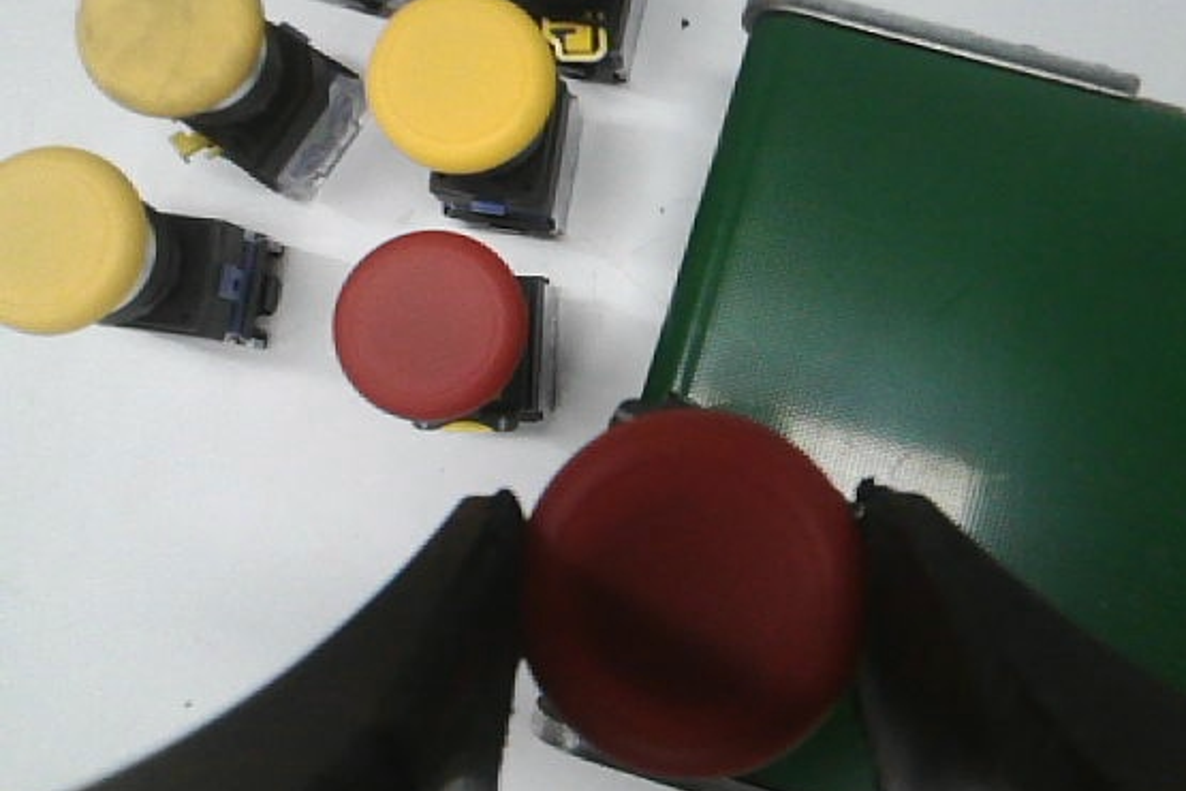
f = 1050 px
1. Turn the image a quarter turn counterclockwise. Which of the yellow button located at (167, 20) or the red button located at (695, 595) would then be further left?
the yellow button
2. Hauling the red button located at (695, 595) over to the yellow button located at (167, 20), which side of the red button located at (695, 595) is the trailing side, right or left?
right
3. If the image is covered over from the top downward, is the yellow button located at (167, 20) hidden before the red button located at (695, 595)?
yes
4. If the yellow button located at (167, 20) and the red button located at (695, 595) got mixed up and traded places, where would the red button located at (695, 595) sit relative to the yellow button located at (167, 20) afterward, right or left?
left
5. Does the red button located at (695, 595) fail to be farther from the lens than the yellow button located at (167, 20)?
yes
